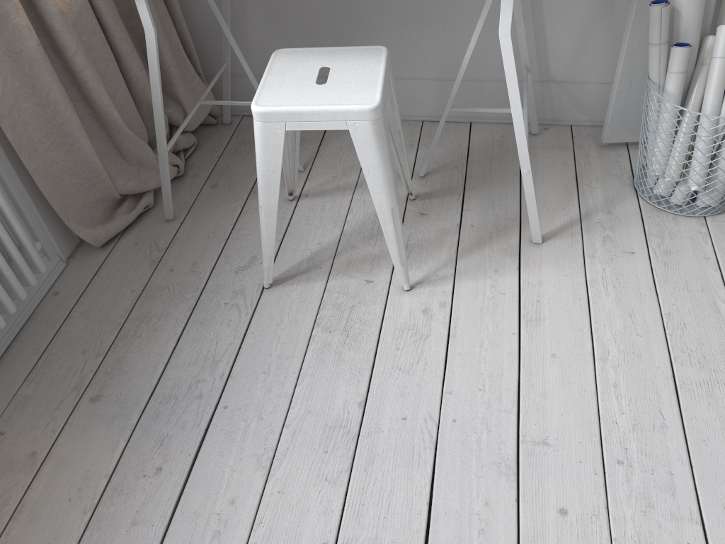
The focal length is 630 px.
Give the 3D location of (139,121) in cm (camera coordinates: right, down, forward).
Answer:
(-70, -47, 198)

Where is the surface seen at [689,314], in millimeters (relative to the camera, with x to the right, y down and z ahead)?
(817, 111, 1571)

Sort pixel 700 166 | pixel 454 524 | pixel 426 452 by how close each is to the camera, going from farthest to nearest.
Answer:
pixel 700 166 → pixel 426 452 → pixel 454 524

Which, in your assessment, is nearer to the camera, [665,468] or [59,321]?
[665,468]

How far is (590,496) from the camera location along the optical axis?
4.14ft

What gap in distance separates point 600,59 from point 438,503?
151 centimetres

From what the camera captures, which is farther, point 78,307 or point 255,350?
point 78,307

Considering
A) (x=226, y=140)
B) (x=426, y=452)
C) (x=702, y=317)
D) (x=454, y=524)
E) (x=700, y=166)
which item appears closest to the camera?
(x=454, y=524)

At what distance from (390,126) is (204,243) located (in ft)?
2.15

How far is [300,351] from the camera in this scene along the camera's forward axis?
1.58m

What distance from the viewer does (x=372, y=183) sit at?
150 centimetres

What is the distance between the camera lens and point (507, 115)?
224 centimetres

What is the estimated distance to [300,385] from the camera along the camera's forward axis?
151cm

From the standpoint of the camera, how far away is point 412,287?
67.2 inches

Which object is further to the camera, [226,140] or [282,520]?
[226,140]

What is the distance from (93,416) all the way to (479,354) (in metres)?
0.93

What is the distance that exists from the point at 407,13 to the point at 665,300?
1.19m

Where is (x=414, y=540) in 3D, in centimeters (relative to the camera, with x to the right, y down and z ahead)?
(10, 53, 123)

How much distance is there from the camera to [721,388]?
1.41 meters

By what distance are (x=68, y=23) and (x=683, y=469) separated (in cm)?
175

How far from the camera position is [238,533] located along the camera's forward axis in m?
1.26

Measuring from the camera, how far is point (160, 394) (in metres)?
1.52

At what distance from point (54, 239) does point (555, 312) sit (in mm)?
1422
